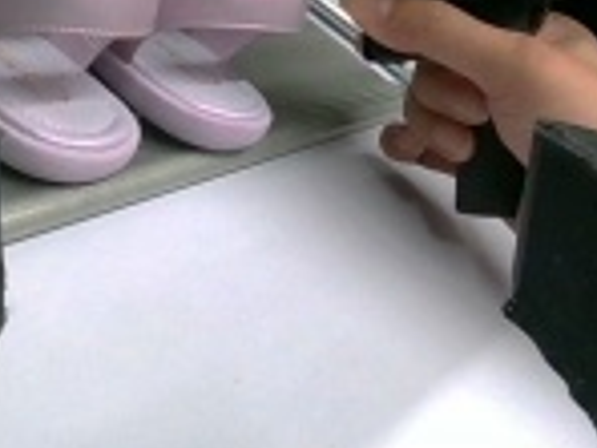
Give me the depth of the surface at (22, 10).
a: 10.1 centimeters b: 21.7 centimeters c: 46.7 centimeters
b
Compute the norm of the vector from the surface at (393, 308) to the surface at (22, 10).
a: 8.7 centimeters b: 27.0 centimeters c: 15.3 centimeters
c
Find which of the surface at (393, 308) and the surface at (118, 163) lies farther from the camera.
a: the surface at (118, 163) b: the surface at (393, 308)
b
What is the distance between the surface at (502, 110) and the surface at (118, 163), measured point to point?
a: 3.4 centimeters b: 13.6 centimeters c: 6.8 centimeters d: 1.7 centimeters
b
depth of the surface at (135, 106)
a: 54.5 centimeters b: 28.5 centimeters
b
